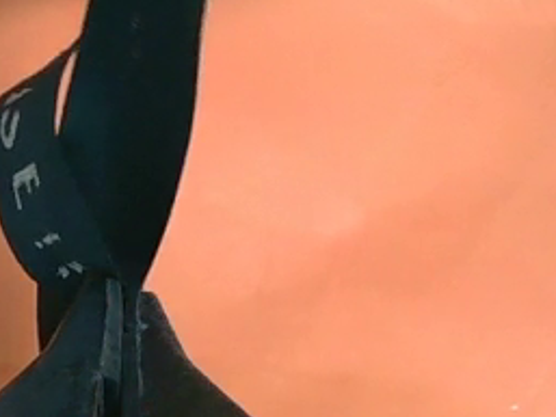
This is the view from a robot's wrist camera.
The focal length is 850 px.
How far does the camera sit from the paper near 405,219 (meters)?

0.246

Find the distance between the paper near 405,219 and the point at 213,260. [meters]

0.057

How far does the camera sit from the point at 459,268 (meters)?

0.254

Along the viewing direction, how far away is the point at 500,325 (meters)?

0.261

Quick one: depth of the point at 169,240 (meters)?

0.221

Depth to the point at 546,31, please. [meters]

0.254

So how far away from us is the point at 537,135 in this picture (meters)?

0.258

